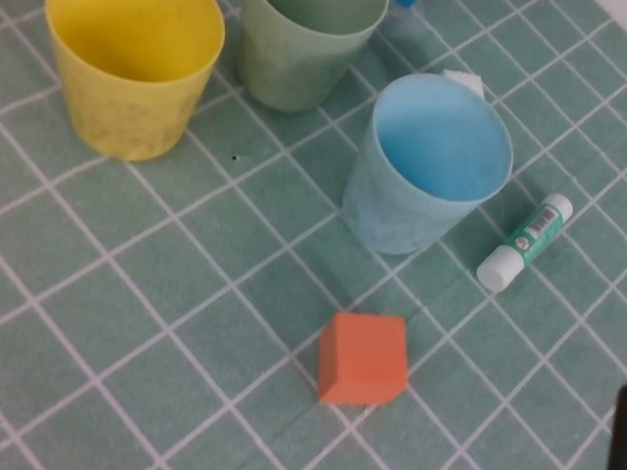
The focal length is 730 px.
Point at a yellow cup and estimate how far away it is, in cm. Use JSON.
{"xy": [132, 51], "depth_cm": 39.3}
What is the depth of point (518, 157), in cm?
49.5
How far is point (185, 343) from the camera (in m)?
0.362
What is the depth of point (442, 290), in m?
0.427
